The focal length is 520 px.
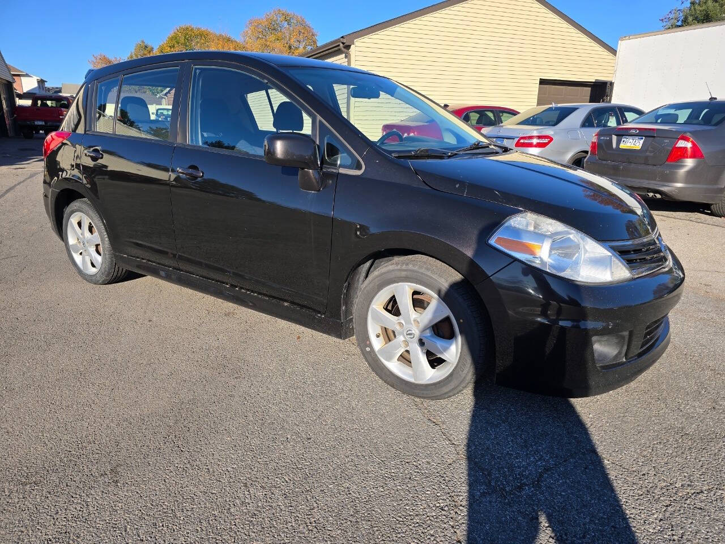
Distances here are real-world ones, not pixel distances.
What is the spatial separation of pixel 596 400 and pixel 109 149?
11.9 ft

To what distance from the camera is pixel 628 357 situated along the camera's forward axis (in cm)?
246

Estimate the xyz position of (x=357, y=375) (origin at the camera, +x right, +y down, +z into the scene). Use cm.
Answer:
(-3, 60, 302)

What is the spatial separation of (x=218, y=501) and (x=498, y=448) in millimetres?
1230

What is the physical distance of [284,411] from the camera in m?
2.67

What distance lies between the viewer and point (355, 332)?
2.90 m

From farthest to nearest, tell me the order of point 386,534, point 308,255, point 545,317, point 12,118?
1. point 12,118
2. point 308,255
3. point 545,317
4. point 386,534

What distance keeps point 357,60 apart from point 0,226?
12.6 metres

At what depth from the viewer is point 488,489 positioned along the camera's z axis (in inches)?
83.4

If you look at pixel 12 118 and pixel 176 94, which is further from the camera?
pixel 12 118

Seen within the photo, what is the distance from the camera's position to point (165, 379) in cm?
298

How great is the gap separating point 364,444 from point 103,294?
2921 mm

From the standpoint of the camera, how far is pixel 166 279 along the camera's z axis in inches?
146

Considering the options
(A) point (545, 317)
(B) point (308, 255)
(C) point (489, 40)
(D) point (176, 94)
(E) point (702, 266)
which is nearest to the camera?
(A) point (545, 317)

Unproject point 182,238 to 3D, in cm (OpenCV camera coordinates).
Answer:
(-119, -22, 345)

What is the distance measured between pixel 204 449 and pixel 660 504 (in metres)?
1.91

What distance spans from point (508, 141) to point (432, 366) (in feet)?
22.3

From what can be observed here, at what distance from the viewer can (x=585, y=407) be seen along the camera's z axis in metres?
2.71

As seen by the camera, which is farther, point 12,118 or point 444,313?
point 12,118

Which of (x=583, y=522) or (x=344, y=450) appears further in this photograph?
(x=344, y=450)

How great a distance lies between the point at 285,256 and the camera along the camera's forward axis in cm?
299

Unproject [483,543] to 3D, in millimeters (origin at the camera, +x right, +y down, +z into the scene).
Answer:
(429, 964, 1854)

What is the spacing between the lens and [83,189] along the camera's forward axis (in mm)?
4078
